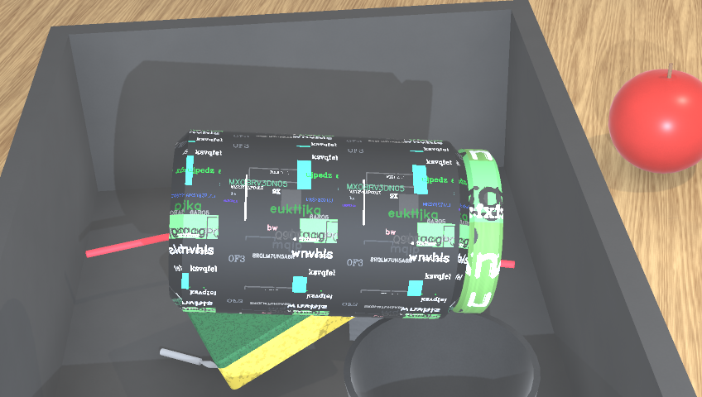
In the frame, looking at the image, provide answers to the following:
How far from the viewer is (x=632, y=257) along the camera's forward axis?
0.528 meters

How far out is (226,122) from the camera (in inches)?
30.43

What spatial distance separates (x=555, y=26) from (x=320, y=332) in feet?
1.517

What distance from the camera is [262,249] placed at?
500 millimetres

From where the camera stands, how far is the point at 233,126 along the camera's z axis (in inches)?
30.50

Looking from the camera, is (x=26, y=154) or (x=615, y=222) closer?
(x=615, y=222)

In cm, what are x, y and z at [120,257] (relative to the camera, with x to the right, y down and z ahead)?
(-14.3, 3.7, 73.5)

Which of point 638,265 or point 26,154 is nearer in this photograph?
point 638,265

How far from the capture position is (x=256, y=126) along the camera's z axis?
0.776 m

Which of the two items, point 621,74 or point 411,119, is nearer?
point 411,119

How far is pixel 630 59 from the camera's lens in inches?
36.65

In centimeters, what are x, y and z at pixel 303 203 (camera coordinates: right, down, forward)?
(-2.0, 0.2, 50.1)

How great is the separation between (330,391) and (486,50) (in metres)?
0.251

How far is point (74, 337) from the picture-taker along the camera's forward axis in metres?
0.675

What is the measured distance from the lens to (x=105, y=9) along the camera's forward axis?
3.406 feet

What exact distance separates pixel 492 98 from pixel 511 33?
49 millimetres

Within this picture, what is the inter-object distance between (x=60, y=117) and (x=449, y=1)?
439 millimetres
